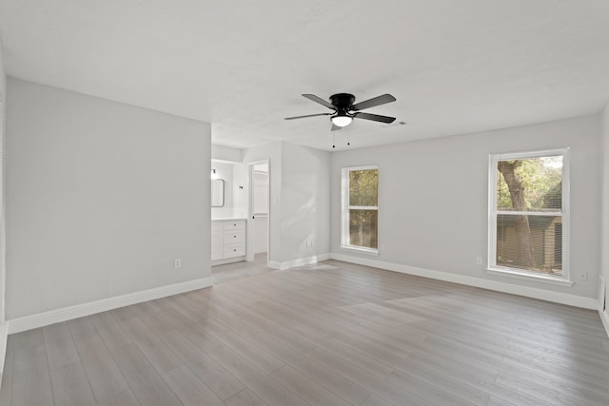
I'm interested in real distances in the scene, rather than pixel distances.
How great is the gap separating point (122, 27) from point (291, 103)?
1782 millimetres

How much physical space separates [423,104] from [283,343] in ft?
9.87

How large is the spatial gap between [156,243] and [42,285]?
1162 mm

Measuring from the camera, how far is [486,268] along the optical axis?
14.5 feet

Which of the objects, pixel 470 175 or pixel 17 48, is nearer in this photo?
pixel 17 48

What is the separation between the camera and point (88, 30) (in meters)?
2.00

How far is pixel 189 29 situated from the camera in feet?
6.47

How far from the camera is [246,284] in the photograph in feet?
14.5

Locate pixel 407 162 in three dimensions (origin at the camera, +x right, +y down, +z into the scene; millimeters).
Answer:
(1937, -768, 5316)

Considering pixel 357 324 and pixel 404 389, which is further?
pixel 357 324

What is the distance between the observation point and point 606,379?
2088 millimetres

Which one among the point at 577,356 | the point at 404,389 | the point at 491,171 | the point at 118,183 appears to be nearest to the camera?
the point at 404,389

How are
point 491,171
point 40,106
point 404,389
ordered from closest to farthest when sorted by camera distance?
point 404,389 < point 40,106 < point 491,171

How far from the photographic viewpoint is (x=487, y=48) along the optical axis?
84.3 inches

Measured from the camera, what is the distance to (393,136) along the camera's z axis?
4.93 meters

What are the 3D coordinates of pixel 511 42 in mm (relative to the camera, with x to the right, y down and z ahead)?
(1493, -1160, 2045)

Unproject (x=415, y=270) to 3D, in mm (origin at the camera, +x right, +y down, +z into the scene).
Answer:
(2020, 1231, 5164)

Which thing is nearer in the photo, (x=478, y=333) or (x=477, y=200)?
(x=478, y=333)

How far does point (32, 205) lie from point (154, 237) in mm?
1242

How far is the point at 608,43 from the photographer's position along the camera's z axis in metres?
2.03

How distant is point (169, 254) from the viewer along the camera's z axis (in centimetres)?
390

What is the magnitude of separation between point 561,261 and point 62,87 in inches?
253

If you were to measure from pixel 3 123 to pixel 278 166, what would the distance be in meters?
3.67
